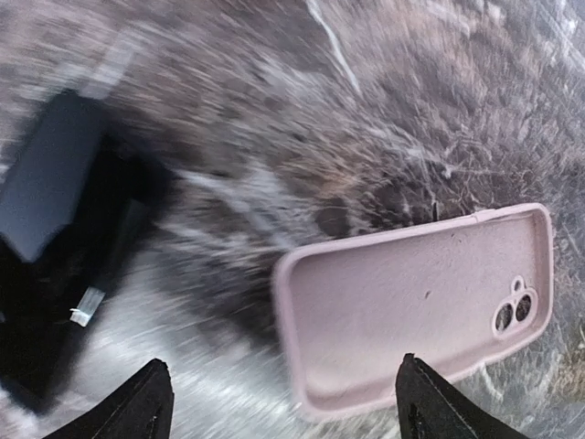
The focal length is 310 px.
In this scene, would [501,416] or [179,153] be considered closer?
[179,153]

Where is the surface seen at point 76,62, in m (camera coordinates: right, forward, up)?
(-0.096, 0.111, 0.073)

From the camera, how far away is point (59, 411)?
112 millimetres

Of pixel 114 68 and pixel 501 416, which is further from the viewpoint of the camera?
pixel 501 416

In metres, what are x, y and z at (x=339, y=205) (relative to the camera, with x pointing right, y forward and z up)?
(0.022, 0.125, 0.006)

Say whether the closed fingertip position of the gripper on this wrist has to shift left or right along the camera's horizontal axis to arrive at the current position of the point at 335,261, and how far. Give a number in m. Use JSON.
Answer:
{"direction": "right", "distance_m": 0.020}

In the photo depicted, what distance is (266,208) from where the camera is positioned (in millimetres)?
122

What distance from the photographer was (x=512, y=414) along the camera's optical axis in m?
0.143

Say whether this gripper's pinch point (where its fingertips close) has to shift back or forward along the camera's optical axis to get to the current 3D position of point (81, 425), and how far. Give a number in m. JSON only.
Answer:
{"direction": "back", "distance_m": 0.041}

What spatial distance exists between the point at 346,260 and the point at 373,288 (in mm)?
17

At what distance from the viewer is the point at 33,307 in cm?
10.1

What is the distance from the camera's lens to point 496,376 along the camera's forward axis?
5.46 inches

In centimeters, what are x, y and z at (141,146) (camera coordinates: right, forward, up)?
(-5.8, 11.5, 3.0)

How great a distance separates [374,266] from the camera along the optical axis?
124 millimetres

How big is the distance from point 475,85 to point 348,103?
7.6cm

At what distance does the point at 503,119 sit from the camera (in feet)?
0.443

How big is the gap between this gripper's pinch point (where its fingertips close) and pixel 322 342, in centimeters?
3.3

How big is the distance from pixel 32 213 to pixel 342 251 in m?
0.129

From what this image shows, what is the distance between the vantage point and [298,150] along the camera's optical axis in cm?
12.3

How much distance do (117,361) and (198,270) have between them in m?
0.059

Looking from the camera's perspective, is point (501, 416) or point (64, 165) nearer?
point (64, 165)

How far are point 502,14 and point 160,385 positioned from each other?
0.862ft

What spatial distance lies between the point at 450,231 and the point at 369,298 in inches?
1.89

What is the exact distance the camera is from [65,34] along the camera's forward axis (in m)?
0.109

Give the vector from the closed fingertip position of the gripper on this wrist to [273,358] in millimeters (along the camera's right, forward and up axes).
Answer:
(-5, 30, -6)
